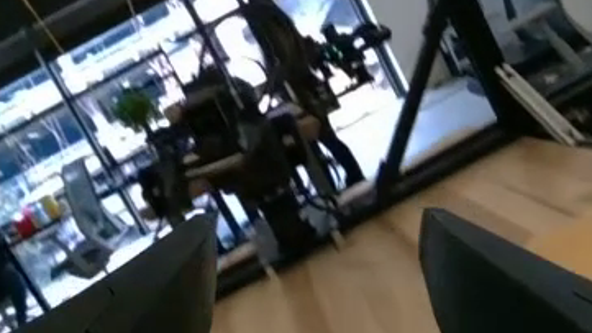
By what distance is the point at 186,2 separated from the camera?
3863mm

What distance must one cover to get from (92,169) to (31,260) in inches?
30.61

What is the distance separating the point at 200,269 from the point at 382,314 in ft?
1.550

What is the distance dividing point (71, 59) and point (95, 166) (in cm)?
81.6

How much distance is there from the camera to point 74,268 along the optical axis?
11.213 feet

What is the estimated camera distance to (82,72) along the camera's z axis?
3.848m

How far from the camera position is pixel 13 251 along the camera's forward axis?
3.741 meters

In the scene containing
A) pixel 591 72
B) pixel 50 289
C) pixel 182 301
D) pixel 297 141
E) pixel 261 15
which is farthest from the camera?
pixel 50 289

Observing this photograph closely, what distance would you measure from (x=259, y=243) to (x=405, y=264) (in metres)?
0.293

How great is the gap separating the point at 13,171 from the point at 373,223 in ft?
12.504

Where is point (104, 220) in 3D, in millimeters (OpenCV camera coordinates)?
(-1293, 364, 3524)

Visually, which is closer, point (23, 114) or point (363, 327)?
point (363, 327)

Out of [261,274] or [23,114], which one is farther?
[23,114]

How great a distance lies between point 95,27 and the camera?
388.9cm

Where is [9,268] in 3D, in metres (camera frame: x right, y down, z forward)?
(-2.077, 0.737, 3.750)

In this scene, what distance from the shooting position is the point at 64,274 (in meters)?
3.578

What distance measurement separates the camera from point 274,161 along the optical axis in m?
0.563

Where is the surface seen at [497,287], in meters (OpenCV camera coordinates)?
(0.029, 0.017, 0.078)

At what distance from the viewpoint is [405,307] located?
52.6 cm

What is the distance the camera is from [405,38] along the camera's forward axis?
4.283 m

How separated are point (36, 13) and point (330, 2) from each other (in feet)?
7.423

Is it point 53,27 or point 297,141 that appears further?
point 53,27

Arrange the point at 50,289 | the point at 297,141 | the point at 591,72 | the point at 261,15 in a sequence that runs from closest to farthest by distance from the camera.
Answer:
the point at 297,141
the point at 591,72
the point at 261,15
the point at 50,289
